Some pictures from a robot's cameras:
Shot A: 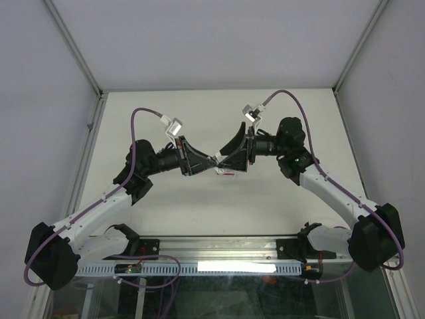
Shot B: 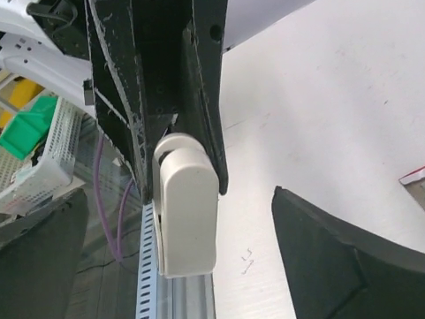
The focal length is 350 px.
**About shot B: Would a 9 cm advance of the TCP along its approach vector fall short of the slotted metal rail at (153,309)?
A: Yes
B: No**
B

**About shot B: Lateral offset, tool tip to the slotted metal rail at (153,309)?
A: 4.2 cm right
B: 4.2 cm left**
B

